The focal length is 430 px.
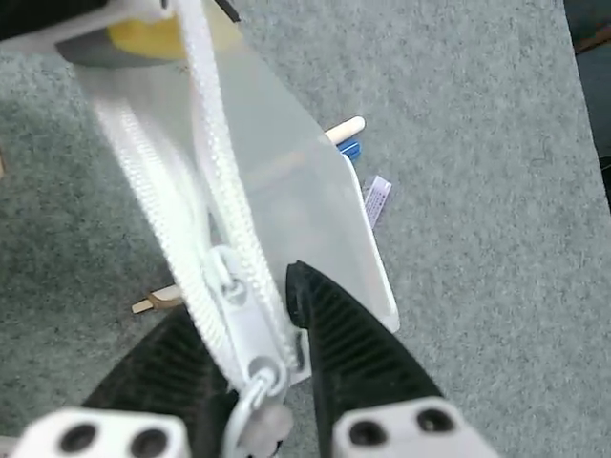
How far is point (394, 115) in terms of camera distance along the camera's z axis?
0.34 metres

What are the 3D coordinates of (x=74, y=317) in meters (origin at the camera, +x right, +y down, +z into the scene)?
(-0.143, 0.053, 0.259)

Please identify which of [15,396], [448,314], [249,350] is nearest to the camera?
[249,350]

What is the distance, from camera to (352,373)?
0.09 m

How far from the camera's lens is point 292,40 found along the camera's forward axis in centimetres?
31.3

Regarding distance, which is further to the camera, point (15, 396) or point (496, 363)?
point (496, 363)

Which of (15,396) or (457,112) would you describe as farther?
(457,112)

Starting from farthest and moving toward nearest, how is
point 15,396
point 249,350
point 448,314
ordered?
1. point 448,314
2. point 15,396
3. point 249,350

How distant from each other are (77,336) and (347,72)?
25.7cm

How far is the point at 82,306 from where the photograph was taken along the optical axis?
26.1 cm

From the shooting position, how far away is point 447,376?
1.141 ft

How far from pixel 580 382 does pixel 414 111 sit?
0.29 metres

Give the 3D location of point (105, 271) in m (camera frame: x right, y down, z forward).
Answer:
(-0.128, 0.026, 0.266)

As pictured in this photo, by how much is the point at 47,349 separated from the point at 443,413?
0.832 feet

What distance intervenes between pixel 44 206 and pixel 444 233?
0.932 feet

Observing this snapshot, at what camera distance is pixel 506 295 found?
1.219 ft

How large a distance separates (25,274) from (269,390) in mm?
217

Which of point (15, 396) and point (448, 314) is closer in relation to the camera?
point (15, 396)

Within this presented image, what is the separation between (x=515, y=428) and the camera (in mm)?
370

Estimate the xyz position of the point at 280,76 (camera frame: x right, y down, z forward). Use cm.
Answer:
(-2.4, -10.9, 30.8)

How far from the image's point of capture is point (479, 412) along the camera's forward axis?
14.08 inches

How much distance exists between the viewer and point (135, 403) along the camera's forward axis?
0.270 feet

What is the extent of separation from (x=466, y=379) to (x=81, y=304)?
292 mm
